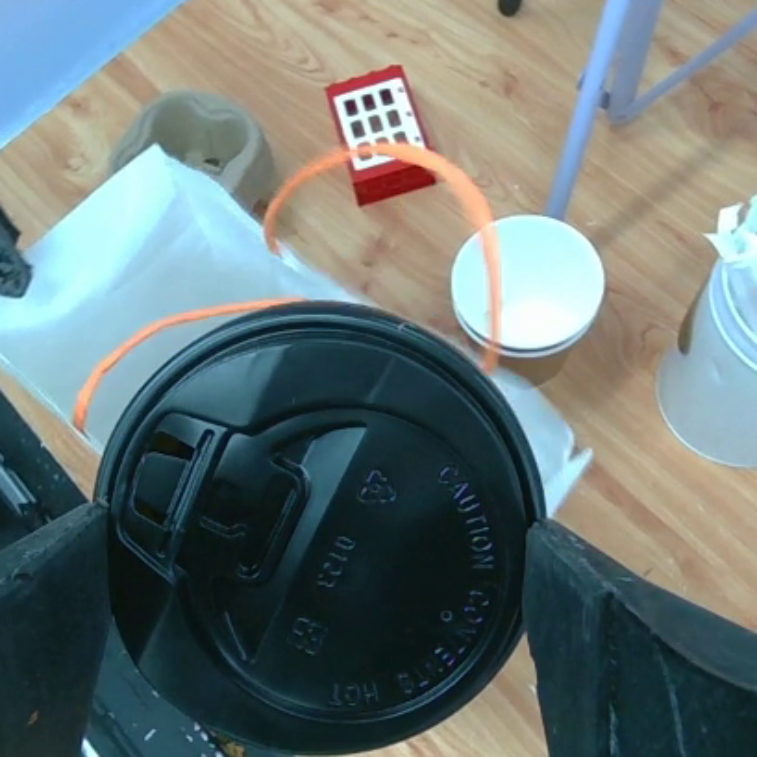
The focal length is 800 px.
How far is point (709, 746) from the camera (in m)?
0.07
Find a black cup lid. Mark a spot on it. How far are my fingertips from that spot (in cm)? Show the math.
Where the fingertips would meet: pixel (317, 526), depth ≈ 14.9 cm
Black cup lid: pixel (321, 491), depth ≈ 14.2 cm
Forward = object depth - fingertip depth = 14.2 - 14.9 = -0.7 cm
Right of the fingertips ≈ 0.1 cm
Down from the fingertips ≈ -0.7 cm
Distance = √(forward² + right² + down²) = √((-0.7)² + 0.1² + (-0.7)²) = 1.0 cm
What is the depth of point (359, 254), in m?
0.61
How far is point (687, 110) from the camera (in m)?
0.61
